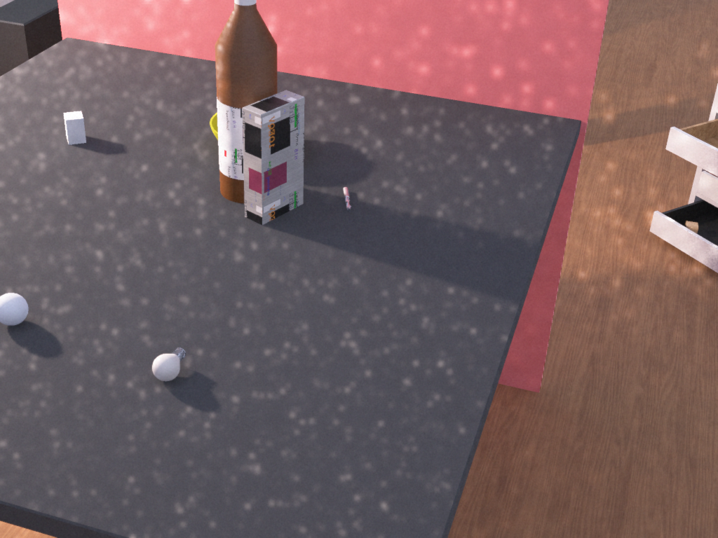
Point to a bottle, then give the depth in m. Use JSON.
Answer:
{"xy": [241, 87], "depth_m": 1.419}

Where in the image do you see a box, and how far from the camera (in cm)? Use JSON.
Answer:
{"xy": [273, 156], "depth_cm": 142.9}

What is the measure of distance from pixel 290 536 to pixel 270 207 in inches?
23.96

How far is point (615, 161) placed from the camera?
314.8 cm

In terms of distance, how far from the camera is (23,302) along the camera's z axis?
1227mm

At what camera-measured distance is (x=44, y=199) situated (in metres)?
1.51

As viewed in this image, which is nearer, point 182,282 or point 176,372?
point 176,372

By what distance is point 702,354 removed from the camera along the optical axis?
2.31 m

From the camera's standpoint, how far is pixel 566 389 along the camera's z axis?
7.177 feet

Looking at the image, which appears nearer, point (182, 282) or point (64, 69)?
point (182, 282)

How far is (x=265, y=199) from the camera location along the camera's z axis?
1.45 m

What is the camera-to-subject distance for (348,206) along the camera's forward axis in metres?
1.52

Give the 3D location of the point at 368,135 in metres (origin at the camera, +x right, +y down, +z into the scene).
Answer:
(0.016, -0.231, 1.742)

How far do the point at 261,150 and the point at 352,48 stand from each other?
570mm

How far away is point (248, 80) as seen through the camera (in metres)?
1.41

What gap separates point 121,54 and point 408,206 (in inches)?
31.61

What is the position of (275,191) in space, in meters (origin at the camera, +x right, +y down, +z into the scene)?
(-0.121, -0.112, 1.461)

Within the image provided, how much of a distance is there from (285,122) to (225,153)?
12.1 cm

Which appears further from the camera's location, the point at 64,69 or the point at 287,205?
the point at 64,69
